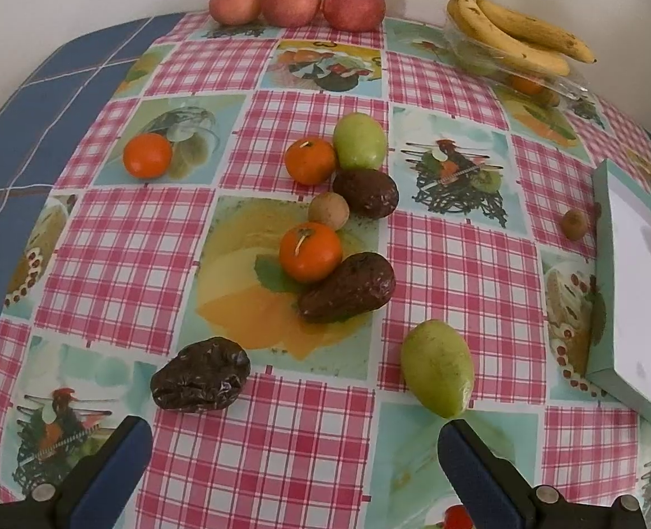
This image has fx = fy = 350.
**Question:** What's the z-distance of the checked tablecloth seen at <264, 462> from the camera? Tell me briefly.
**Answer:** About 15.6 centimetres.

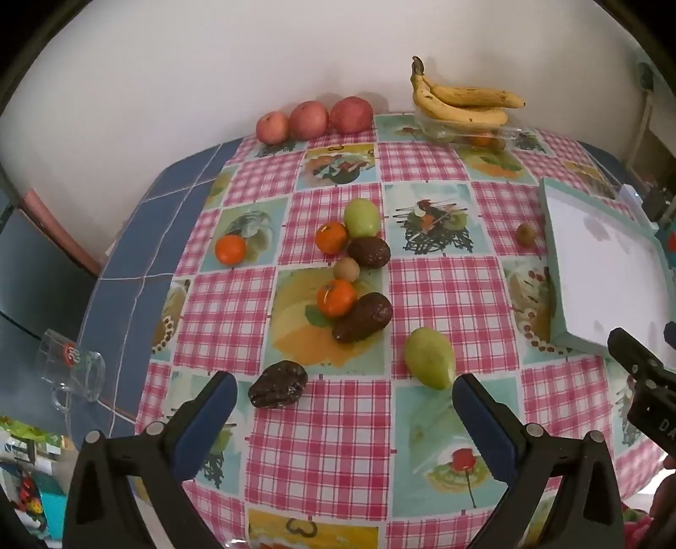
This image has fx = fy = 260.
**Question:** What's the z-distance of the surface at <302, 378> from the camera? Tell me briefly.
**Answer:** About 20.1 centimetres.

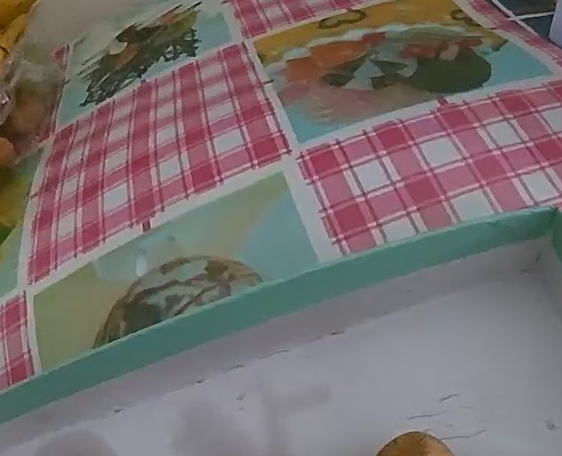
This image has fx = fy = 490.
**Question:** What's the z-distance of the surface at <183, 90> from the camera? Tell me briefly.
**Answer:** About 24.8 centimetres.

